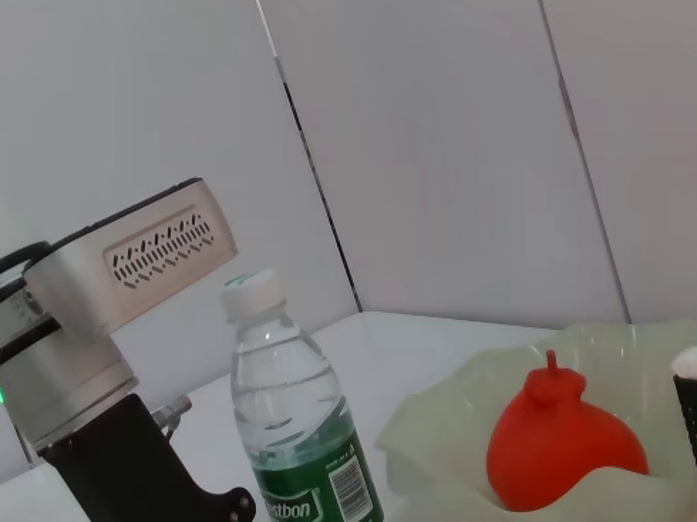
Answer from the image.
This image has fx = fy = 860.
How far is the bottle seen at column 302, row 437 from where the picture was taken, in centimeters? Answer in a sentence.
From where the picture was taken, the bottle seen at column 302, row 437 is about 45.1 cm away.
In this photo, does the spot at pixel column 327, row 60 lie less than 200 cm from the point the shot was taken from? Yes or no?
Yes.
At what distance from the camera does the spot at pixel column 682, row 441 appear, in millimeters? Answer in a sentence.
The distance between the lens and the spot at pixel column 682, row 441 is 499 mm.
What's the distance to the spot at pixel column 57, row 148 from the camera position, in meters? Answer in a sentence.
Looking through the camera, the spot at pixel column 57, row 148 is about 0.876 m away.
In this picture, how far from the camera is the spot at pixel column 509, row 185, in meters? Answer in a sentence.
The depth of the spot at pixel column 509, row 185 is 0.761 m.
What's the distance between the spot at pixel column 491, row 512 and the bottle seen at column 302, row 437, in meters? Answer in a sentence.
From the spot at pixel column 491, row 512 to the bottle seen at column 302, row 437 it is 0.102 m.
